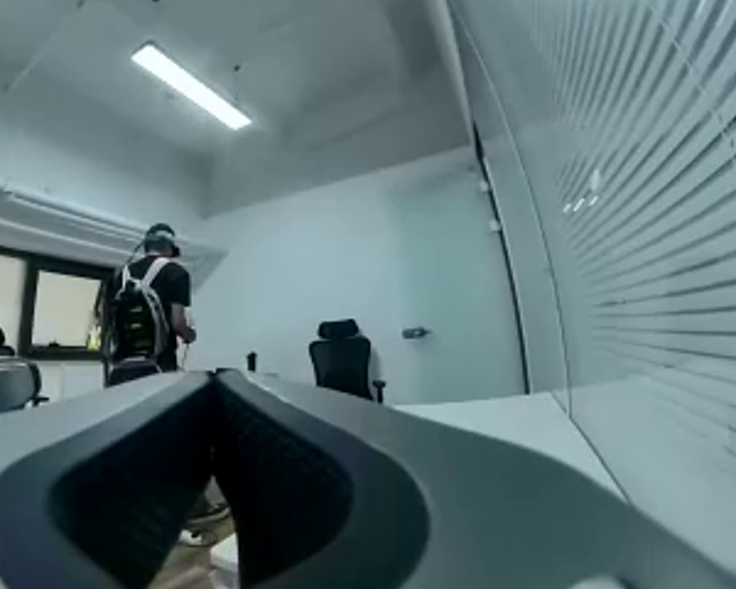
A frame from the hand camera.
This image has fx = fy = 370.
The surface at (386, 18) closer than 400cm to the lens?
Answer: Yes
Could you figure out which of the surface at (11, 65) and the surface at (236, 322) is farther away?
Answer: The surface at (236, 322)
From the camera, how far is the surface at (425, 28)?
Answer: Roughly 295cm
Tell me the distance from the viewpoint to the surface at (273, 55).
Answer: Roughly 276cm
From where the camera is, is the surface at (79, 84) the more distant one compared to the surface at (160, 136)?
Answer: No
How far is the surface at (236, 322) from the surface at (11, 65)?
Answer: Roughly 345cm
